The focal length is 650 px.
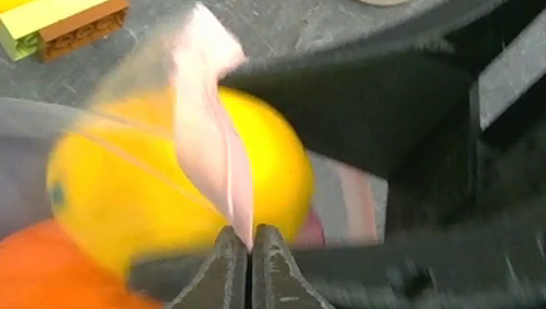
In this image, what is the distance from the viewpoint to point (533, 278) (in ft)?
0.414

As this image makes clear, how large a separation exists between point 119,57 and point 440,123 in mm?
292

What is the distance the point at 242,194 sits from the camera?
0.142 m

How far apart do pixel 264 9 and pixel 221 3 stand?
37mm

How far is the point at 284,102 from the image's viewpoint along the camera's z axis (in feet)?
0.714

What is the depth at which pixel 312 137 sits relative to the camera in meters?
0.228

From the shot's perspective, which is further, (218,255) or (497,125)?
(497,125)

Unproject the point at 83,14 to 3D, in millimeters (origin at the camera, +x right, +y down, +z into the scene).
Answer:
(-123, -91, 419)

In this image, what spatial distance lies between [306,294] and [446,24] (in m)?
0.118

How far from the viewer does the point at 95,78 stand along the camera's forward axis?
1.449 feet

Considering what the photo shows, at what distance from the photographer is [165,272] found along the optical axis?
6.44 inches

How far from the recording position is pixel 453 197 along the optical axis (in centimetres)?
19.5

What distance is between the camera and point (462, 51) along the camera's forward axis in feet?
0.642

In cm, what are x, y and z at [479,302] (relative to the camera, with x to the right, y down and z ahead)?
(4.2, 3.0, 13.2)

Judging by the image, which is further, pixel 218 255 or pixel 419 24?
pixel 419 24

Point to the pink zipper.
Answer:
(210, 122)

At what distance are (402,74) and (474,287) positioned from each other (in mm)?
87

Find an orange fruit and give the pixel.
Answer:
(26, 308)
